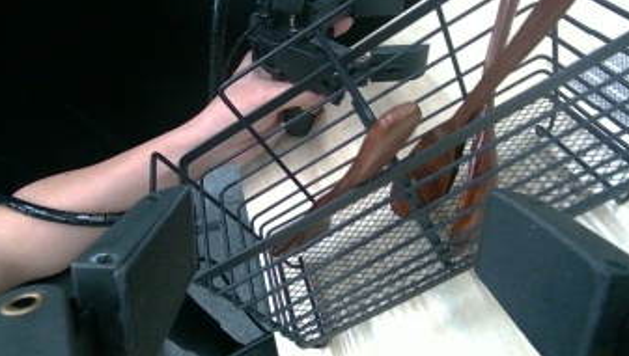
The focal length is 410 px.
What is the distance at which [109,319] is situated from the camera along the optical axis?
0.209ft

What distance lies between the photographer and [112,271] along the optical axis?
0.06 m

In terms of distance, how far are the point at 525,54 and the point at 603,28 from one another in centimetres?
18.1

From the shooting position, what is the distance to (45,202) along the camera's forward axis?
0.34m

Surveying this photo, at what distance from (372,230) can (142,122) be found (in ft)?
3.40

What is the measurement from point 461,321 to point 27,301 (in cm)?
22.2

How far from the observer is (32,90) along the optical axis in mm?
1007

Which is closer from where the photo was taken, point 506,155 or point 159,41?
point 506,155

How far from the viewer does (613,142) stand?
21.5cm

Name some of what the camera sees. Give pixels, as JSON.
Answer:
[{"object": "basket", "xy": [461, 142]}, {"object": "mesh floor", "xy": [361, 269]}]

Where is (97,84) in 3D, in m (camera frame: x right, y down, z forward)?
(-0.569, -0.245, 1.037)

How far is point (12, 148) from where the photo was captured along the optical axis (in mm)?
979

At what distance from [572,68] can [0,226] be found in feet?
1.36

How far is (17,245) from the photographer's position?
337 mm

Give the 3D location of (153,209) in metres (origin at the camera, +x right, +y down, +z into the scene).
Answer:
(-0.033, 0.007, 0.083)

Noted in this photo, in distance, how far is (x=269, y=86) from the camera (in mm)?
304

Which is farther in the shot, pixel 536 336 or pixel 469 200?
pixel 469 200

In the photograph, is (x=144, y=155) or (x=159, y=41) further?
(x=159, y=41)
